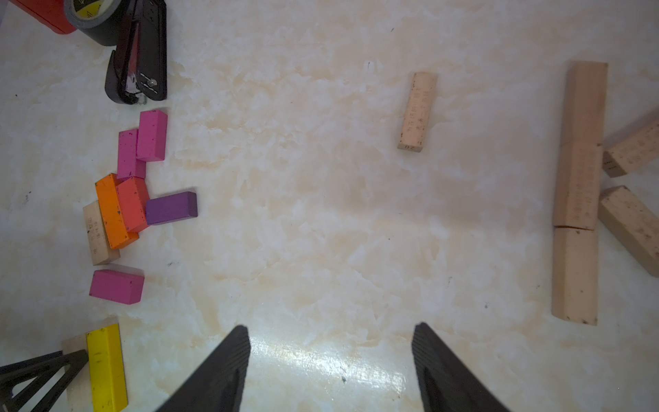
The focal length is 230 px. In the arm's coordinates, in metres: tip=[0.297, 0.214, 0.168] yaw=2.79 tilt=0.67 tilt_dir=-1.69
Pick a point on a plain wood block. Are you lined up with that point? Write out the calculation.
Plain wood block: pixel (575, 289)
Where the gripper would land, going straight down: (354, 286)
Offset right in the picture ≈ 0.194 m
Offset up in the picture ≈ 0.004 m
Picture right, in the arm's axes = (cos(yaw), sin(yaw)) = (cos(2.79), sin(2.79)) = (-0.939, 0.344)
Picture up, in the arm's axes = (-sin(yaw), cos(yaw)) = (-0.344, -0.939)
Move = offset right × picture right + offset up × picture up = 0.194 × (-0.939, 0.344) + 0.004 × (-0.344, -0.939) = (-0.184, 0.063) m
New position = tip + move = (0.297, 0.214) + (-0.184, 0.063) = (0.113, 0.277) m
Distance to move = √((-0.184)² + 0.063²) = 0.194 m
Lined up (within 0.02 m)? 0.194 ≥ 0.02, so no
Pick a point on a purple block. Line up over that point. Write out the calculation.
Purple block: pixel (172, 208)
Where the gripper would land, going straight down: (354, 286)
Offset right in the picture ≈ -0.215 m
Offset up in the picture ≈ 0.082 m
Picture right, in the arm's axes = (cos(yaw), sin(yaw)) = (cos(2.79), sin(2.79)) = (-0.939, 0.344)
Picture up, in the arm's axes = (-sin(yaw), cos(yaw)) = (-0.344, -0.939)
Move = offset right × picture right + offset up × picture up = -0.215 × (-0.939, 0.344) + 0.082 × (-0.344, -0.939) = (0.174, -0.151) m
New position = tip + move = (0.297, 0.214) + (0.174, -0.151) = (0.471, 0.063) m
Distance to move = √(0.174² + (-0.151)²) = 0.230 m
Lined up before moving (within 0.02 m)? 0.230 ≥ 0.02, so no
